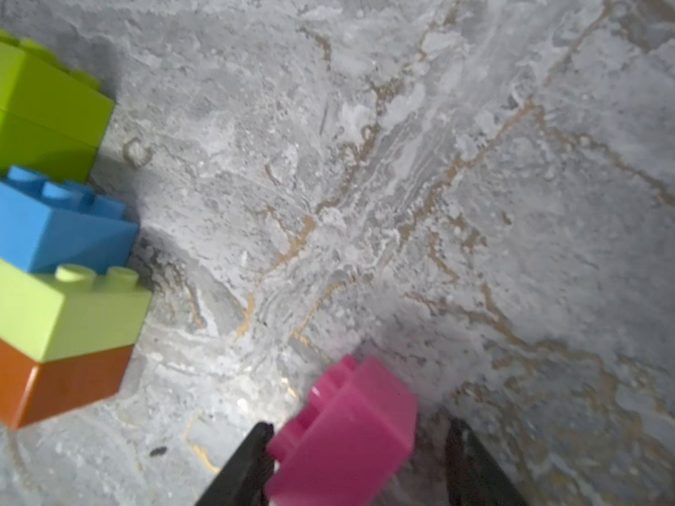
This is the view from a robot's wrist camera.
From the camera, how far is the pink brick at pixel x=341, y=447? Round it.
3 in.
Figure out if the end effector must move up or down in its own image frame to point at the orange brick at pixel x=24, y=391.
Camera frame says up.
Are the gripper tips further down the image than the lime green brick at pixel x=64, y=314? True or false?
True.
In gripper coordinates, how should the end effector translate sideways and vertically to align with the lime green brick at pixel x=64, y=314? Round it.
It's 3 in to the left and 1 in up.
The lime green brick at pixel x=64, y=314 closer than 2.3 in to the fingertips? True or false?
False.
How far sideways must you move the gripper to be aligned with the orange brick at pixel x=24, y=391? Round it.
4 in to the left, roughly.
